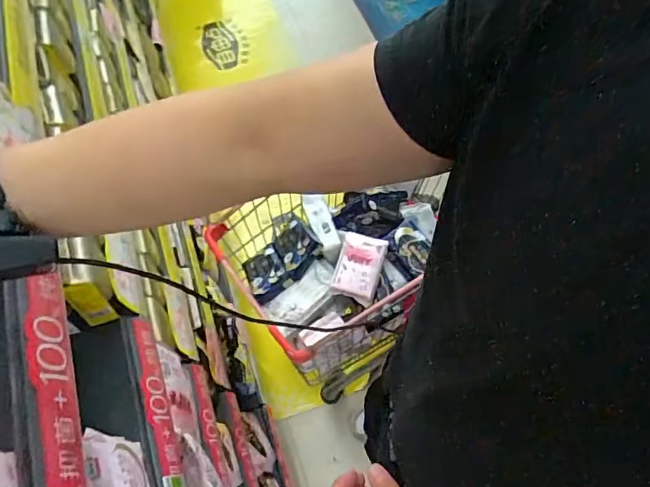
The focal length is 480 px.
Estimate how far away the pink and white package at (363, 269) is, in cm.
97.3
